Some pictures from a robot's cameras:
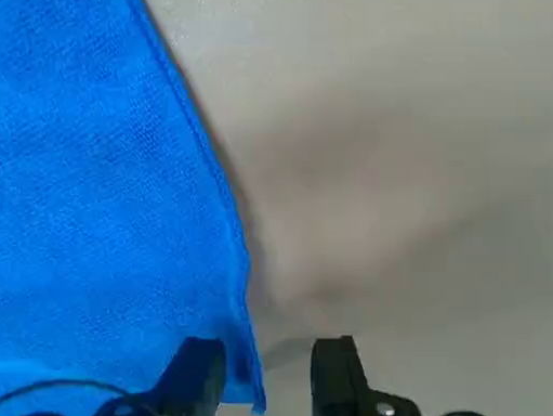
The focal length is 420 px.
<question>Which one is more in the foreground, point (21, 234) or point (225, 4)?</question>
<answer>Point (225, 4)</answer>
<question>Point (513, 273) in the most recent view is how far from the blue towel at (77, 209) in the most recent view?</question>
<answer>6.9 in</answer>
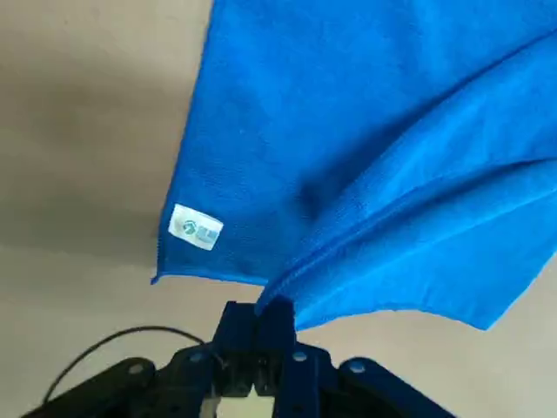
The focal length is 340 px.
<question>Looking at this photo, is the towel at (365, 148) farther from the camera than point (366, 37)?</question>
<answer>Yep</answer>
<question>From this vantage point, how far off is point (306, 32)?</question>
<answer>7.6 in</answer>
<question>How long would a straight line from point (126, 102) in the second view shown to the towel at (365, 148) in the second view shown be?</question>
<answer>6.1 in</answer>
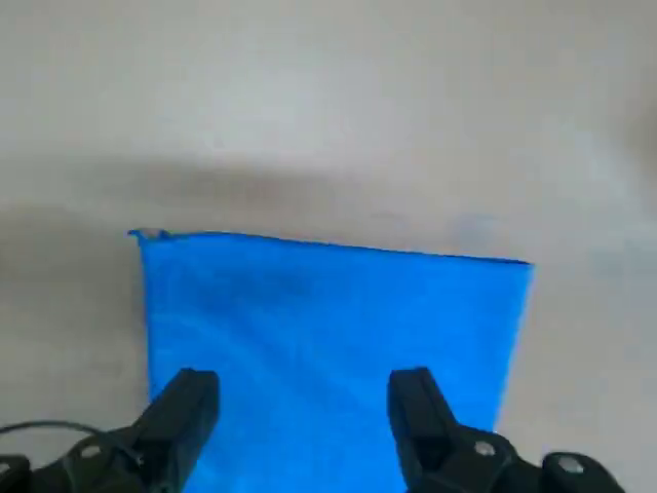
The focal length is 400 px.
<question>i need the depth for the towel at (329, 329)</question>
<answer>15.5 in</answer>
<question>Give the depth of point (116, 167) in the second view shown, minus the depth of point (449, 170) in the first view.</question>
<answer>1.9 in</answer>
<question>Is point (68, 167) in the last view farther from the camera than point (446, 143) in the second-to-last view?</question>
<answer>Yep</answer>
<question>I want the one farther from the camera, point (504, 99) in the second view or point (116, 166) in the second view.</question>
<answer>Point (504, 99) in the second view</answer>
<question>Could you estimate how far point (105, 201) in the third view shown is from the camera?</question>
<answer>13.2 in</answer>
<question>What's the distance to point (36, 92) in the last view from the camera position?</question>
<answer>12.1 in</answer>
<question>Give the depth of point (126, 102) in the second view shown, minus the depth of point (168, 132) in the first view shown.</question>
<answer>1.2 in</answer>
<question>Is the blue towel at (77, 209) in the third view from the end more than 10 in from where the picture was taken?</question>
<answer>Nope</answer>
